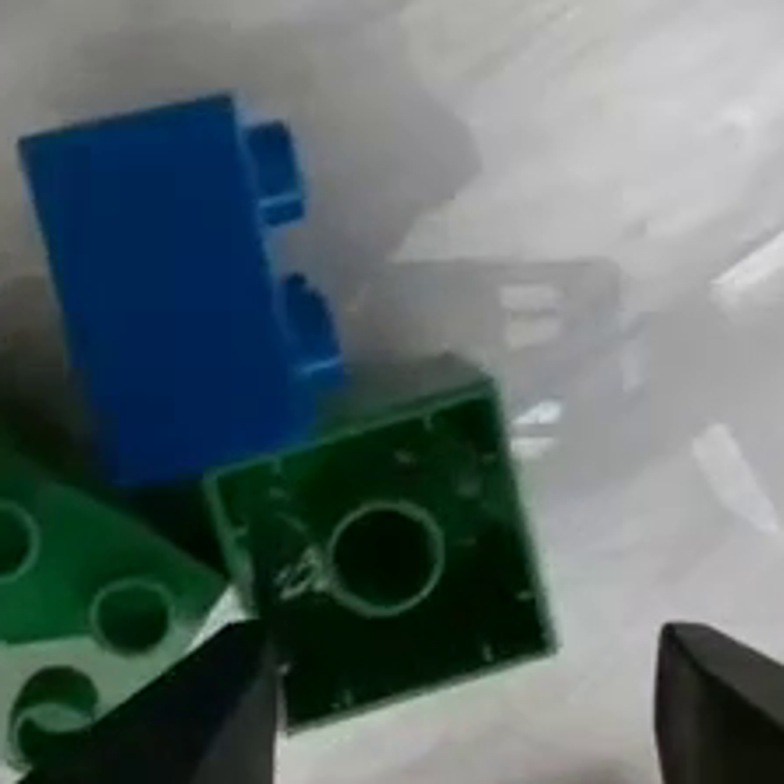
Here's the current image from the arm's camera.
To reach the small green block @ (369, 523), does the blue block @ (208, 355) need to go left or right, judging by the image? right
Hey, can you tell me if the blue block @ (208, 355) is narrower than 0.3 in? No
